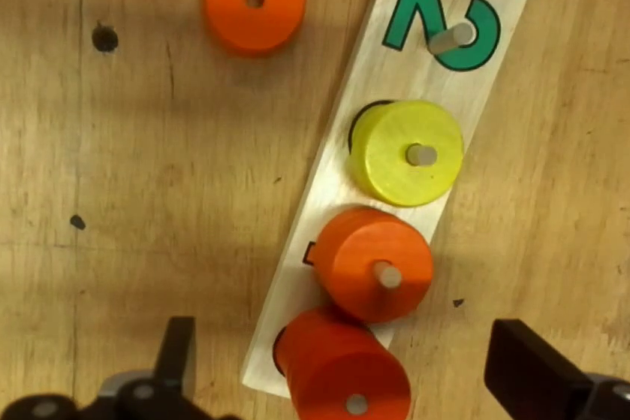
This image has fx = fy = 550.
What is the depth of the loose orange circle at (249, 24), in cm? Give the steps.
Physical span ≈ 3.4 cm
Edges: (206, 24), (300, 24)
Apparent span = 300 - 206 = 94 px
Distance from the camera = focal length · physical span / apparent span = 550 · 3.4 / 94 = 19.9 cm
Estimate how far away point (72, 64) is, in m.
0.206
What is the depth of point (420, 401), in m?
0.248
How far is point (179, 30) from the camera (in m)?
0.206
